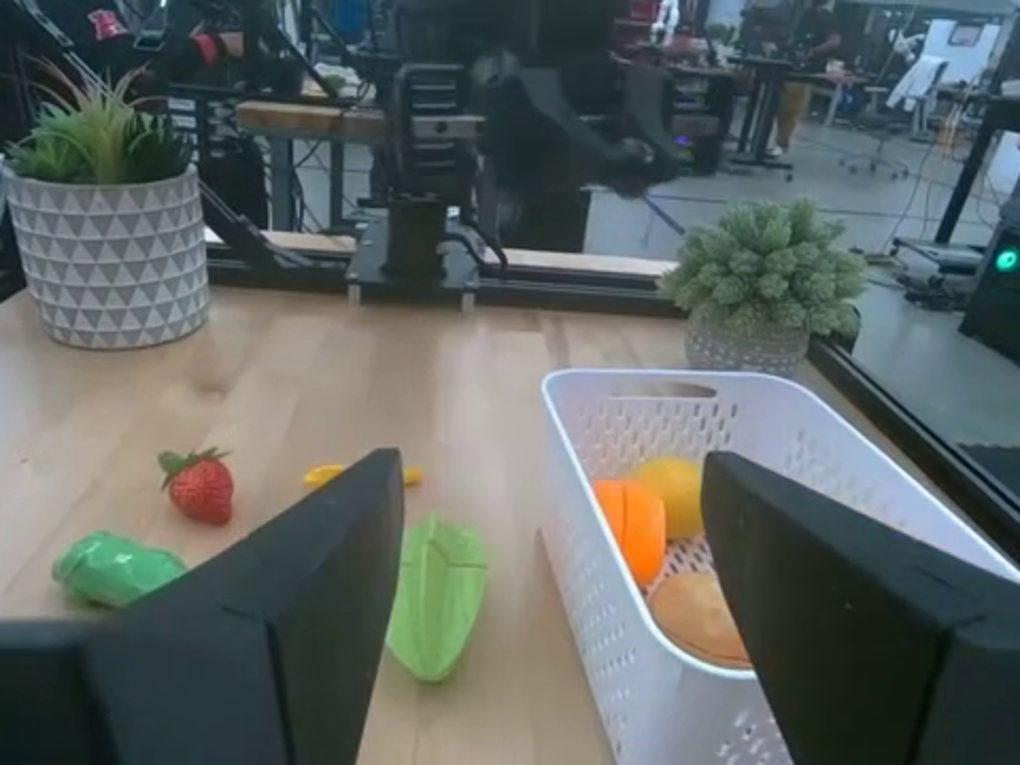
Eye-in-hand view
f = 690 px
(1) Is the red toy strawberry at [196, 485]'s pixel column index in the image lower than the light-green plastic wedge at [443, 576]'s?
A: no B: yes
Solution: B: yes
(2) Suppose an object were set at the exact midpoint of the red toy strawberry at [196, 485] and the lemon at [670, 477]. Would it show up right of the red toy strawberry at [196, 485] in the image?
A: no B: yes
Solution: B: yes
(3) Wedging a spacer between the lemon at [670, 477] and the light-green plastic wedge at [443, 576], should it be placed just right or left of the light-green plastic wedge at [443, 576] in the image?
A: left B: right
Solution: B: right
